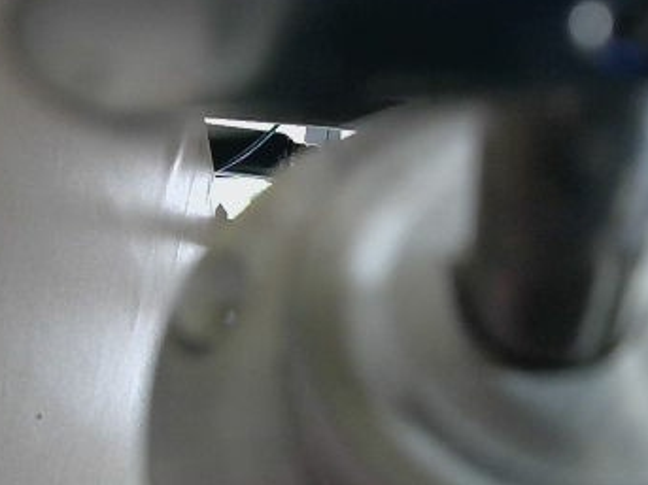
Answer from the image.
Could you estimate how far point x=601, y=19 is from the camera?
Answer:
3.8 inches
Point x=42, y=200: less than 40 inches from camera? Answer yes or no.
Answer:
yes
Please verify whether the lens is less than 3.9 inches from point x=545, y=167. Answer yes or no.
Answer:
no
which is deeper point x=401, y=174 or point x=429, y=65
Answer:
point x=401, y=174
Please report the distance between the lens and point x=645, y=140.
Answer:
5.2 inches
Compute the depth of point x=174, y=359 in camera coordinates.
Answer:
7.6 inches
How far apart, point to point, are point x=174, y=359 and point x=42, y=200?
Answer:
13.7 inches
